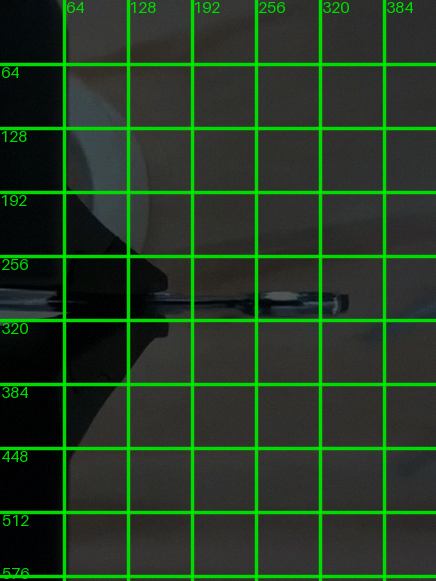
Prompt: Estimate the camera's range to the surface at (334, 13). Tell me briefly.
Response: Looks like 146 mm.

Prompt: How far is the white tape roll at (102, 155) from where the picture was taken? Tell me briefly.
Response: Roughly 158 mm.

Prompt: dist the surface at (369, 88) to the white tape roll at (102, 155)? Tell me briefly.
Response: About 110 mm, straight-line.

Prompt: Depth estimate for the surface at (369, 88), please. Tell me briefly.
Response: It's roughly 147 mm from the lens.

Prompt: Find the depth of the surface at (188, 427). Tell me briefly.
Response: I'd say 180 mm.

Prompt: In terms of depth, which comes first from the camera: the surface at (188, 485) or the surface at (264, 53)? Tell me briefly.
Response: Going with the surface at (264, 53).

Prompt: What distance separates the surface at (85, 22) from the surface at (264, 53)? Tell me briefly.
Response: Approximately 82 mm.

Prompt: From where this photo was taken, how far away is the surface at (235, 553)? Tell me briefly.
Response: It's about 183 mm away.

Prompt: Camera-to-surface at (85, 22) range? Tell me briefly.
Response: About 164 mm from the camera.

